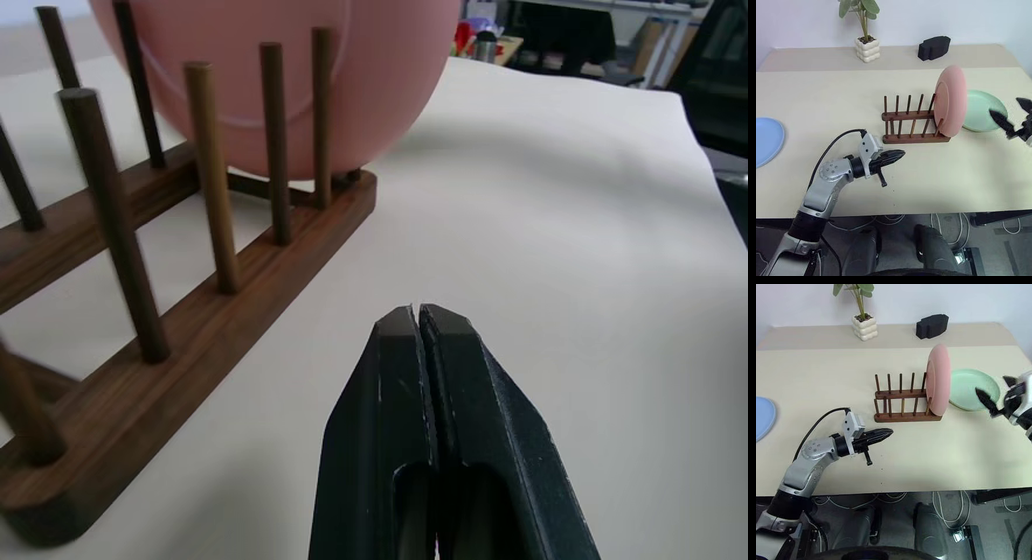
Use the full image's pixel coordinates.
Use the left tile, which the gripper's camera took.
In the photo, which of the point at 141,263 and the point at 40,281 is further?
the point at 40,281

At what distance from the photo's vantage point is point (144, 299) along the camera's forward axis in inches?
5.44

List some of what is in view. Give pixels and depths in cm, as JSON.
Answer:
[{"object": "rack", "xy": [199, 316], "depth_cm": 16.6}]

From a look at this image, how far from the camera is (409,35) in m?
0.191

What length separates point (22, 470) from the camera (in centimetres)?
11.3

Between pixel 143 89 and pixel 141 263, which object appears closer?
pixel 141 263

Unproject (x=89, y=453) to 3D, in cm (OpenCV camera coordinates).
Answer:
(-7.5, 4.5, 11.9)

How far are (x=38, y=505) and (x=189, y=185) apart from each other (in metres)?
0.194

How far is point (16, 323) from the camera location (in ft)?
0.584

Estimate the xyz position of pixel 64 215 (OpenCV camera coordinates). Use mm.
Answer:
(-145, -31, 212)

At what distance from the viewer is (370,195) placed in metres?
0.263

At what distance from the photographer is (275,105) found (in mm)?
173

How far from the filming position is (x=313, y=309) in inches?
7.73

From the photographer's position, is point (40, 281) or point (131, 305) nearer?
point (131, 305)

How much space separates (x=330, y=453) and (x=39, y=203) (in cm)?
26.1

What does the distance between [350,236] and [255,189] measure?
6.9cm

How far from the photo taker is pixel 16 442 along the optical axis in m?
0.119

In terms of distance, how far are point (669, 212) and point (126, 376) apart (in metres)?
0.321
